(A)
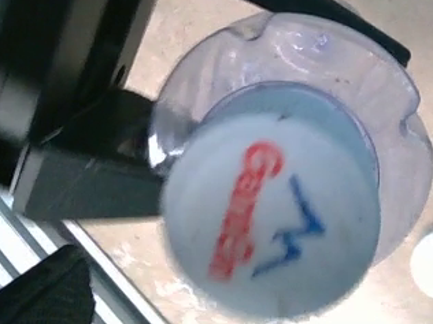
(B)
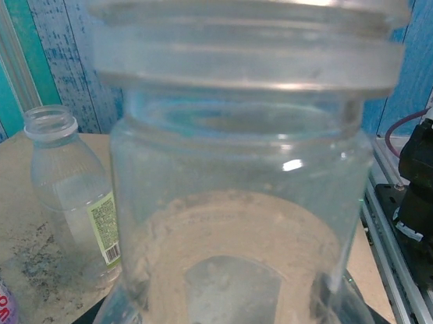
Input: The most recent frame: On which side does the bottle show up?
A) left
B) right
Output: A
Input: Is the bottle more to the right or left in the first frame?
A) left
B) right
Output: B
